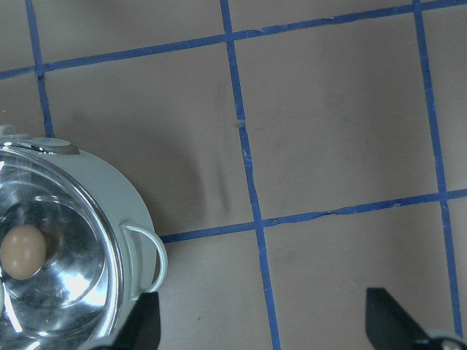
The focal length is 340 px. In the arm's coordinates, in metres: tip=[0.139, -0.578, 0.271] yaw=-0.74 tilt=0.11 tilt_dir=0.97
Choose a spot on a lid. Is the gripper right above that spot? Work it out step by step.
Lid: pixel (59, 277)
Spot straight below the gripper: (249, 224)
Error right in the picture ≈ -0.219 m
Error up in the picture ≈ -0.051 m
Picture right, in the arm's axes = (cos(yaw), sin(yaw)) = (cos(-0.74), sin(-0.74)) = (0.738, -0.674)
Picture up, in the arm's axes = (-sin(yaw), cos(yaw)) = (0.674, 0.738)
Move = error right · picture right + error up · picture up = -0.219 · (0.738, -0.674) + (-0.051) · (0.674, 0.738) = (-0.196, 0.110) m
New position = tip + move = (0.139, -0.578) + (-0.196, 0.110) = (-0.057, -0.468) m
Length of the move = √((-0.196)² + 0.110²) = 0.225 m
Lined up (within 0.02 m)? 0.225 ≥ 0.02, so no
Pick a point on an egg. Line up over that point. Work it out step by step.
Egg: pixel (23, 248)
Spot straight below the gripper: (249, 224)
Error right in the picture ≈ -0.238 m
Error up in the picture ≈ -0.012 m
Picture right, in the arm's axes = (cos(yaw), sin(yaw)) = (cos(-0.74), sin(-0.74)) = (0.738, -0.674)
Picture up, in the arm's axes = (-sin(yaw), cos(yaw)) = (0.674, 0.738)
Move = error right · picture right + error up · picture up = -0.238 · (0.738, -0.674) + (-0.012) · (0.674, 0.738) = (-0.184, 0.152) m
New position = tip + move = (0.139, -0.578) + (-0.184, 0.152) = (-0.045, -0.426) m
Length of the move = √((-0.184)² + 0.152²) = 0.239 m
Lined up before moving (within 0.02 m)? 0.239 ≥ 0.02, so no
